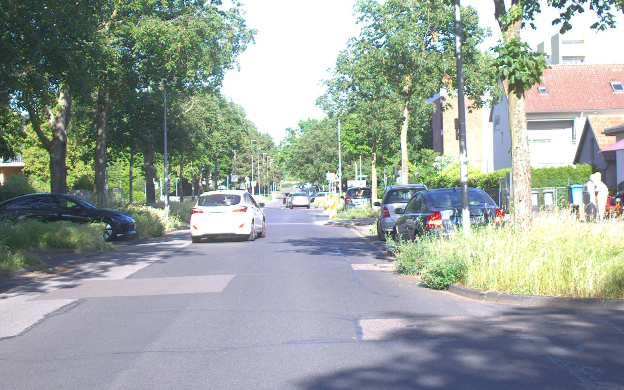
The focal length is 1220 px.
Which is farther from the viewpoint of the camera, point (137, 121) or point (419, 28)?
point (137, 121)

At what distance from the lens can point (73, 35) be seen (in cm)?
3185

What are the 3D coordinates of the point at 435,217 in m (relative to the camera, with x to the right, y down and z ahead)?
(2.43, 0.44, 24.04)

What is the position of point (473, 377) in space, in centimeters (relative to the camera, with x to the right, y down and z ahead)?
(123, 138, 928)

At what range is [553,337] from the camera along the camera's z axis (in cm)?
1163

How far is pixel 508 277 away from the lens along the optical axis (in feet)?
53.5

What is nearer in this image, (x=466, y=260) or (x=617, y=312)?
(x=617, y=312)

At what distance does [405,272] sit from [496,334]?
9.76 metres

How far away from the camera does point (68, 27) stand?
30144mm

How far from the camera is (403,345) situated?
1125cm

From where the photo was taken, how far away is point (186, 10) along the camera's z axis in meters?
41.1

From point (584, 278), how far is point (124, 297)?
6285 millimetres

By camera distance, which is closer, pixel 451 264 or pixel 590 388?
pixel 590 388

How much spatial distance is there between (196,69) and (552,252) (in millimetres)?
26893

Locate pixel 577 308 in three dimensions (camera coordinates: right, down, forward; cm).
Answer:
(320, 135, 1475)

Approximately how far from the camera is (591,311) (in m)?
14.4

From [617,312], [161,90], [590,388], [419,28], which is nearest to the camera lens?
[590,388]

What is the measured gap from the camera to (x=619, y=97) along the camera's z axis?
78387 millimetres

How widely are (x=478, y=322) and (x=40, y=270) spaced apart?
1238cm

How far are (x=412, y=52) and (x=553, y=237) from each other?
71.3 feet

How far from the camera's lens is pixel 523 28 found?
741 inches

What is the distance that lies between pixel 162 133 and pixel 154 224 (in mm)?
17101

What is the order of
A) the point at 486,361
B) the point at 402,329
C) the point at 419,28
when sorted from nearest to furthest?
the point at 486,361
the point at 402,329
the point at 419,28
